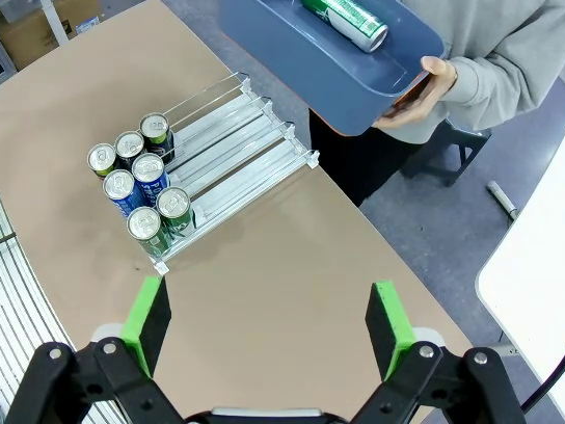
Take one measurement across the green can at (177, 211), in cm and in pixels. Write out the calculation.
Real size ~ 5.0 cm
Edges: (162, 219), (191, 204)
Size in the image = sqrt((191 - 162)**2 + (219 - 204)**2) = 33 px
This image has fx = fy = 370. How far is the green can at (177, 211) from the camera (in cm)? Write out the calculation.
Distance from the camera = focal length * real size / size in the image = 370 * 5.0 / 33 = 56.1 cm
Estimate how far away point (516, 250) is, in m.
0.726
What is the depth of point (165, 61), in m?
0.840
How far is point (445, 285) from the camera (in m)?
1.618
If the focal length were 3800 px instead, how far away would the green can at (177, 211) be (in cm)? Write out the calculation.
Distance from the camera = focal length * real size / size in the image = 3800 * 5.0 / 33 = 575.8 cm
